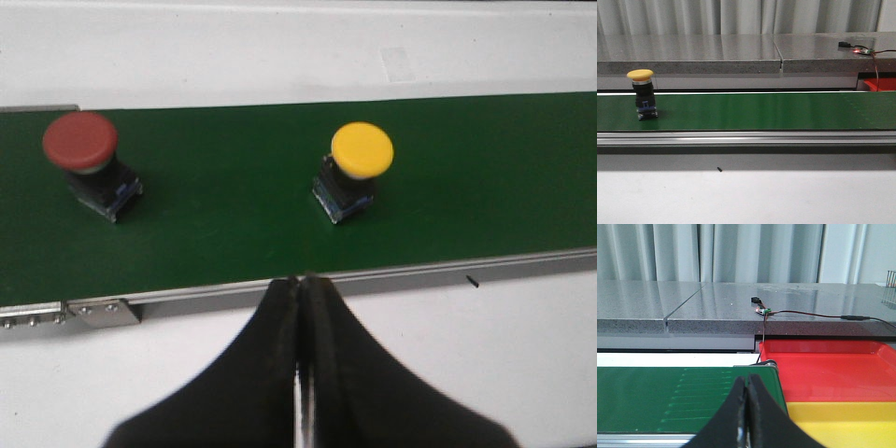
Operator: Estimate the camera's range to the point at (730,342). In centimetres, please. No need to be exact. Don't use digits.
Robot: Sixty-one centimetres.
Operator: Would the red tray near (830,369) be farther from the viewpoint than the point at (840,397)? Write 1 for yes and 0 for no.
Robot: 1
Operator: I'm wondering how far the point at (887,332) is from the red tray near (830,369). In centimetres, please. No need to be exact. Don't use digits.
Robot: Eighteen centimetres.
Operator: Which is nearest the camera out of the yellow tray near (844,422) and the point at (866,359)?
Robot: The yellow tray near (844,422).
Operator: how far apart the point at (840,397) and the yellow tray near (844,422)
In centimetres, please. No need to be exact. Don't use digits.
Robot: Seven centimetres.
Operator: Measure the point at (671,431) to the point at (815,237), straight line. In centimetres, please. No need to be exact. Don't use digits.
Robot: One hundred thirteen centimetres.
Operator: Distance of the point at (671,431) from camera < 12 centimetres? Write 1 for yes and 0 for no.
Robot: 0
